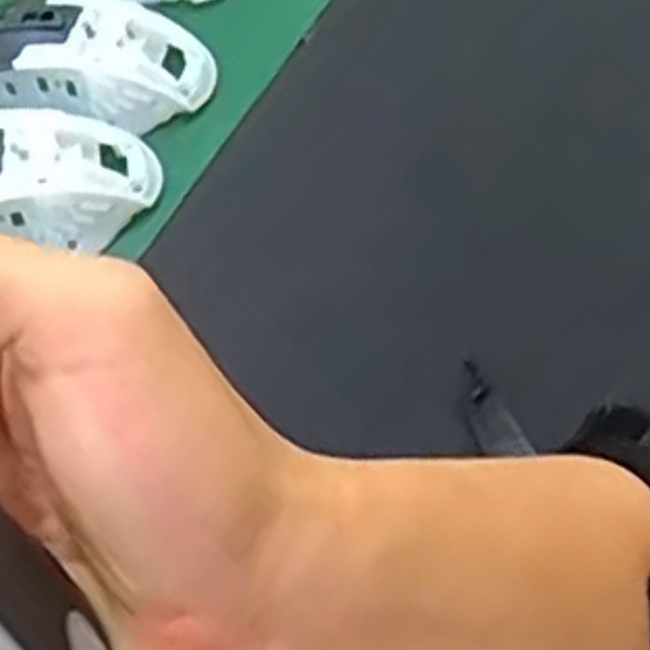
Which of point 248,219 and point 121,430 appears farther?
point 248,219

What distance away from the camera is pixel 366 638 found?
227 millimetres

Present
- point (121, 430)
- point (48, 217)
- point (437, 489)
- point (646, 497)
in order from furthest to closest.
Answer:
1. point (48, 217)
2. point (646, 497)
3. point (437, 489)
4. point (121, 430)

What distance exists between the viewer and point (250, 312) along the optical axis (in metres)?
0.463

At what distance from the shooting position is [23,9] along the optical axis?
1.639 feet

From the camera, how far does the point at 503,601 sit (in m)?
0.240

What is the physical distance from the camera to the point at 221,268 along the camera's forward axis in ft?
1.520

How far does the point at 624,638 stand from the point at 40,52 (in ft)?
1.140

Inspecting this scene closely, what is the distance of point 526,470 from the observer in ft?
0.863

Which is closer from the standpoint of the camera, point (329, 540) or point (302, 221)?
point (329, 540)

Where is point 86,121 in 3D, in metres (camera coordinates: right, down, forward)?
(-0.099, -0.084, 0.480)

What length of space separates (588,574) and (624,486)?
0.029m

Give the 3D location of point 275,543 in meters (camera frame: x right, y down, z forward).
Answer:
(-0.009, 0.038, 0.214)

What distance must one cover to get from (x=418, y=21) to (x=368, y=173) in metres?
0.084

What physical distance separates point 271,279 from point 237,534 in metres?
0.261

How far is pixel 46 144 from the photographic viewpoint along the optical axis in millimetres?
464

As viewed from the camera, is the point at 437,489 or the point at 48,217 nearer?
the point at 437,489

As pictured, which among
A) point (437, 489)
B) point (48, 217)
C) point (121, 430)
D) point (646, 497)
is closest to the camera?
point (121, 430)

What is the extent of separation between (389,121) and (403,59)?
3.4 centimetres

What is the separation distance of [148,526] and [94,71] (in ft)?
1.070

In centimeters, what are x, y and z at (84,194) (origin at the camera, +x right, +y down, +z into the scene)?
(-9.4, -5.2, 45.7)

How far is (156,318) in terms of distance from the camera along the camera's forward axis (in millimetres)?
209

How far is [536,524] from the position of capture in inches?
9.87
